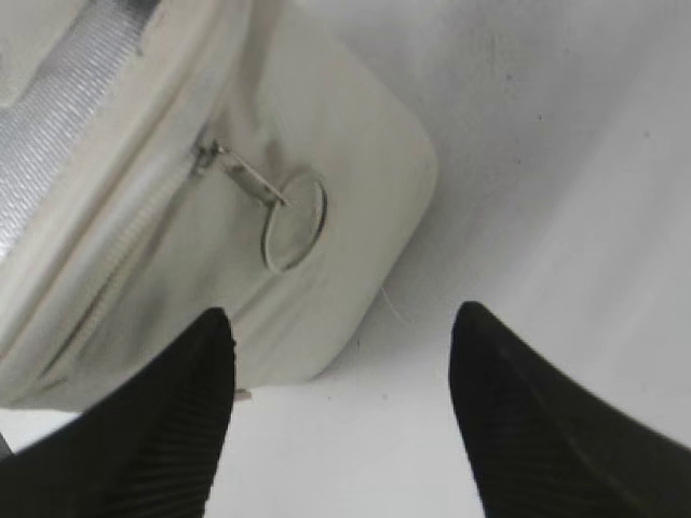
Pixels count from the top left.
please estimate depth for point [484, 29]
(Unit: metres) The depth is 0.25 m.
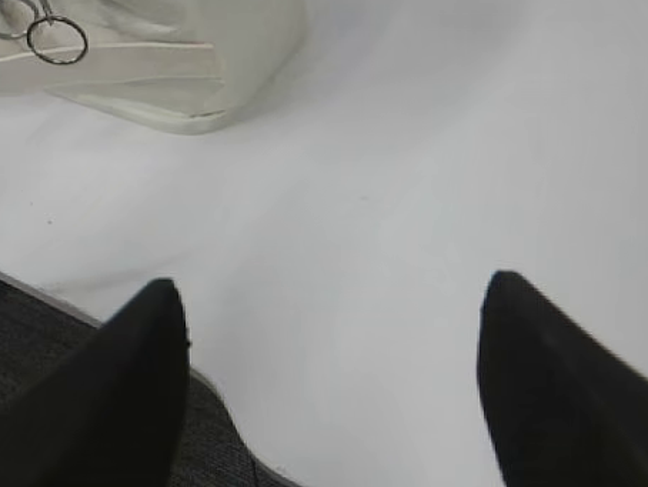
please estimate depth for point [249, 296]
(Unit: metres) The depth is 0.37 m.
